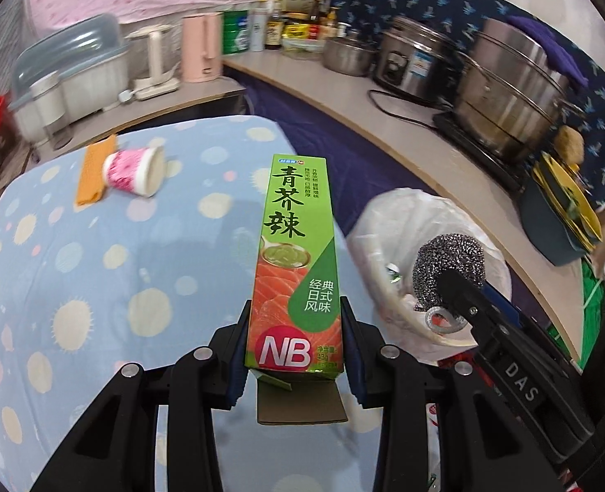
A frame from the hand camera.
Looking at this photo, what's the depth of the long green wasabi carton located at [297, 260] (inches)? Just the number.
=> 4.6
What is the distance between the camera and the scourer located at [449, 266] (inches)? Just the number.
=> 5.8
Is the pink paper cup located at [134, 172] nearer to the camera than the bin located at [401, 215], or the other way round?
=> pink paper cup
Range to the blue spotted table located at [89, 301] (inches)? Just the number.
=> 8.1
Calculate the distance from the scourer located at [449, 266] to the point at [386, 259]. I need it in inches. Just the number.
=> 13.1
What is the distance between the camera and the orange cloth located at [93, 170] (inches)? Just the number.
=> 11.4
